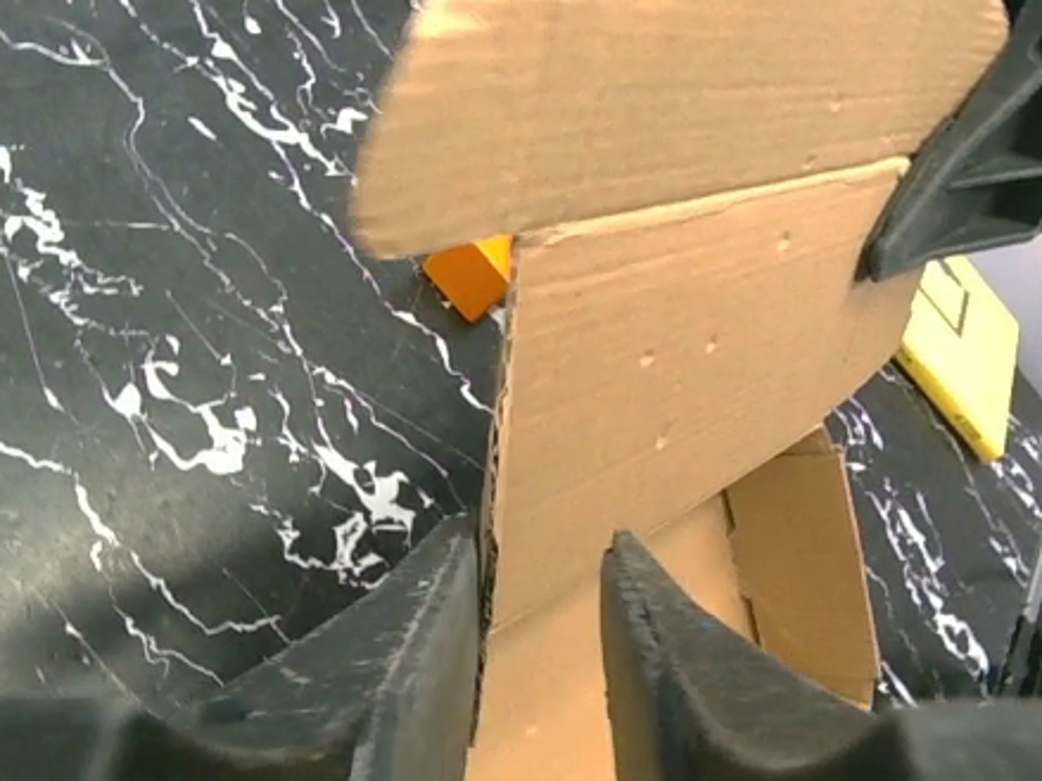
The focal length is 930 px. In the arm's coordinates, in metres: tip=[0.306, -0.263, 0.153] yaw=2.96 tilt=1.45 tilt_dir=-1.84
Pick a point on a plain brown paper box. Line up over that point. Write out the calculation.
Plain brown paper box: at (694, 324)
Going straight down, the gripper lands at: (224, 718)
Gap right in the image ≈ 0.043 m
Gap up in the image ≈ 0.068 m
Image right, in the arm's axes = (cos(yaw), sin(yaw)) = (cos(2.96), sin(2.96)) = (-0.984, 0.181)
Image up, in the arm's axes = (-sin(yaw), cos(yaw)) = (-0.181, -0.984)
Move = gap right * image right + gap up * image up = 0.043 * (-0.984, 0.181) + 0.068 * (-0.181, -0.984) = (-0.055, -0.059) m
Target = tip + move = (0.306, -0.263) + (-0.055, -0.059) = (0.251, -0.322) m
Length of the move = sqrt((-0.055)^2 + (-0.059)^2) = 0.081 m
Lined up to begin with (within 0.02 m)? 0.081 >= 0.02, so no
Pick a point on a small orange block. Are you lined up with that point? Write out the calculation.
Small orange block: at (473, 271)
Going straight down, the gripper lands at: (224, 718)
Gap right in the image ≈ 0.051 m
Gap up in the image ≈ 0.164 m
Image right, in the arm's axes = (cos(yaw), sin(yaw)) = (cos(2.96), sin(2.96)) = (-0.984, 0.181)
Image up, in the arm's axes = (-sin(yaw), cos(yaw)) = (-0.181, -0.984)
Move = gap right * image right + gap up * image up = 0.051 * (-0.984, 0.181) + 0.164 * (-0.181, -0.984) = (-0.080, -0.152) m
Target = tip + move = (0.306, -0.263) + (-0.080, -0.152) = (0.226, -0.415) m
Length of the move = sqrt((-0.080)^2 + (-0.152)^2) = 0.172 m
Lined up (within 0.02 m)? 0.172 >= 0.02, so no
